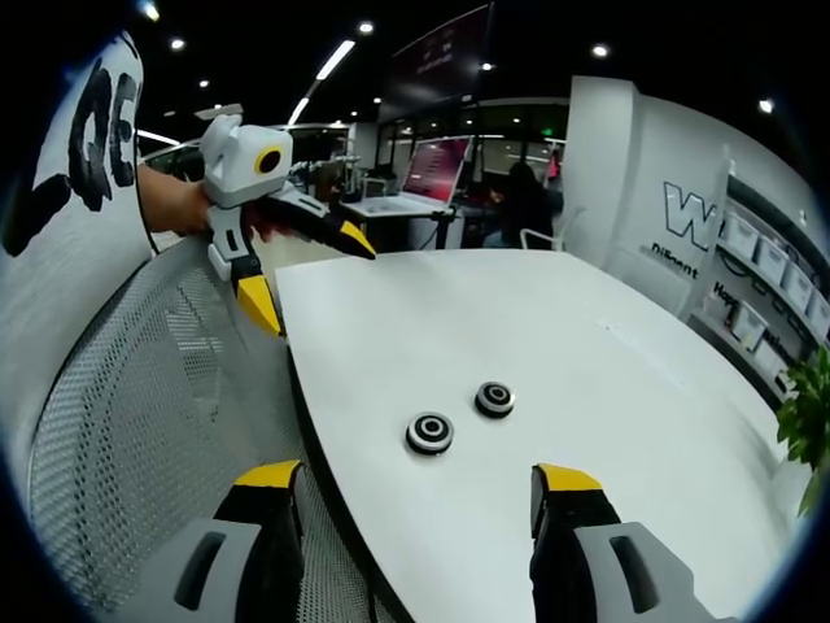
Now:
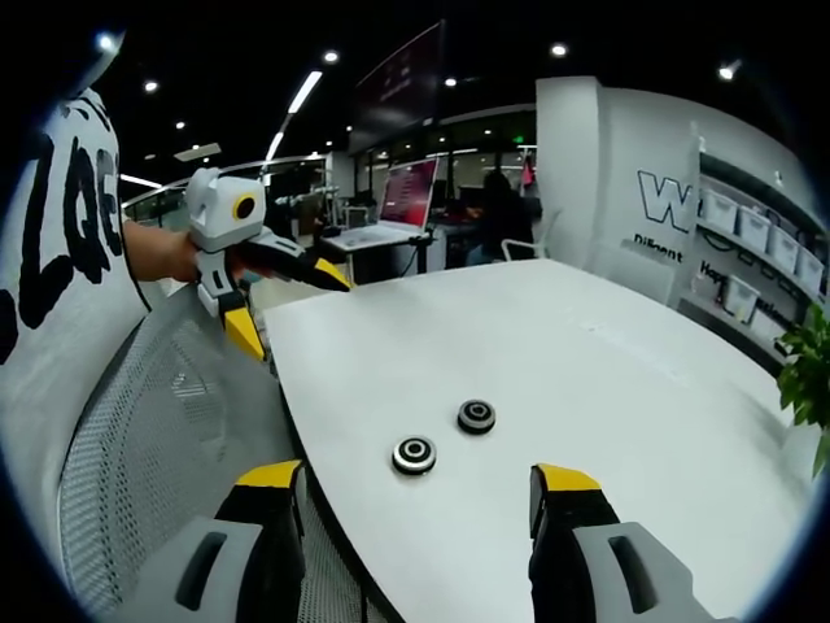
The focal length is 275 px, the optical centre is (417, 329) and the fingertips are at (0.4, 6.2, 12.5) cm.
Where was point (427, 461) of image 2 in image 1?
[443, 441]
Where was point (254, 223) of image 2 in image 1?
[277, 178]
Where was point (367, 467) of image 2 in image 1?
[378, 442]
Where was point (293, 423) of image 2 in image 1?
[300, 389]
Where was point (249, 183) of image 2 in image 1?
[277, 134]
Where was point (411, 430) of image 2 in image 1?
[428, 406]
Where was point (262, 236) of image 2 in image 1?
[284, 192]
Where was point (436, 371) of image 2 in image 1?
[454, 349]
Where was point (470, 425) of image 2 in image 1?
[488, 407]
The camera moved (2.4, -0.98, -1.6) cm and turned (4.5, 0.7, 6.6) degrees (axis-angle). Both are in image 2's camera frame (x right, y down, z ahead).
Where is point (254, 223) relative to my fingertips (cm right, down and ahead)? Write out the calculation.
Same point in image 1: (277, 178)
Lens distortion: too large to triangulate
Estimated depth ≈ 22.9 cm
Right of the camera ≈ -16.6 cm
Down from the camera ≈ -10.8 cm
From the fingertips = (right, down, depth) - fingertips = (-16.6, -10.8, 22.9) - (0.4, 6.2, 12.5) = (-17.0, -17.0, 10.4) cm
Is that point where the fingertips would close? no
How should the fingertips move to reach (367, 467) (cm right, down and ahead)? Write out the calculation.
Same point in image 1: (378, 442)
Lens distortion: too large to triangulate
Estimated depth ≈ 24.5 cm
Right of the camera ≈ -4.9 cm
Down from the camera ≈ 13.7 cm
From the fingertips = (right, down, depth) - fingertips = (-4.9, 13.7, 24.5) - (0.4, 6.2, 12.5) = (-5.3, 7.5, 12.0) cm
Is that point where the fingertips would close? no
